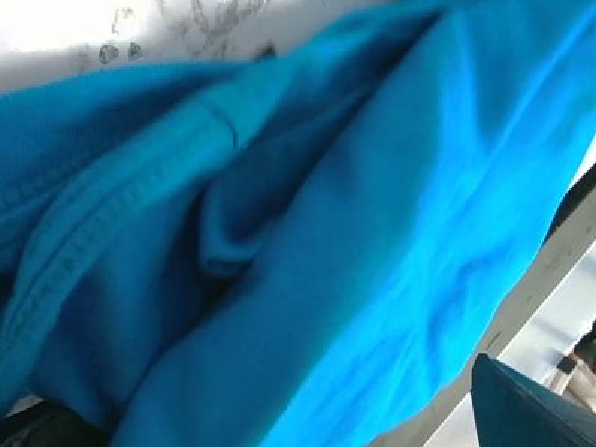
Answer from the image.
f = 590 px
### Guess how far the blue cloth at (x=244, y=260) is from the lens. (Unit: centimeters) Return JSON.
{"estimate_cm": 10.6}

